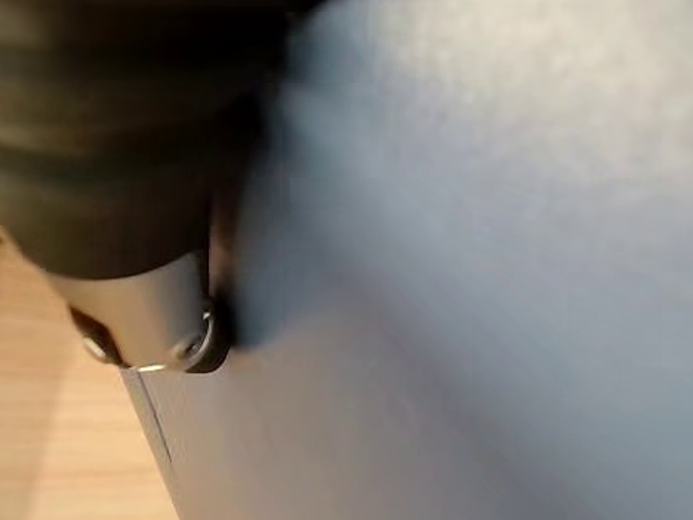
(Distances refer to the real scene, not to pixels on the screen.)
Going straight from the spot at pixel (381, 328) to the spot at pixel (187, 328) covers 44mm.
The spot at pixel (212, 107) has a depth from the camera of 69mm.
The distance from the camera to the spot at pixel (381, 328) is 91mm.
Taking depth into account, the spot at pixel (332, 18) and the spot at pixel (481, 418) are 72mm apart.
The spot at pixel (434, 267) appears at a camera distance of 77mm.
